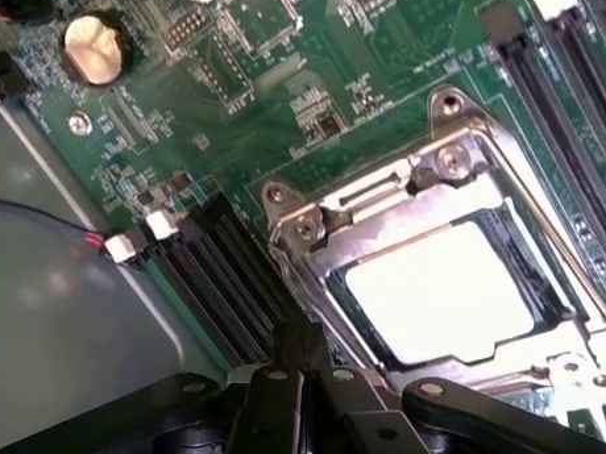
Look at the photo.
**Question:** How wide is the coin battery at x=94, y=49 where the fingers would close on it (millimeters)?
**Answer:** That'd be about 22 mm.

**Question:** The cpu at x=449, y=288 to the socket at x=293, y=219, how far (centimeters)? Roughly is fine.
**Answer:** Estimated: 5 cm.

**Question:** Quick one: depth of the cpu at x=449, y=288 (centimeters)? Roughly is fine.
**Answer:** The cpu at x=449, y=288 sits about 15 cm away.

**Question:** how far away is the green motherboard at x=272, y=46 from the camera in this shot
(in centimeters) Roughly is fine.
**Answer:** 14 cm.

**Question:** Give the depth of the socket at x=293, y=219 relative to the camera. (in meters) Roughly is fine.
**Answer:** It's about 0.16 m away.

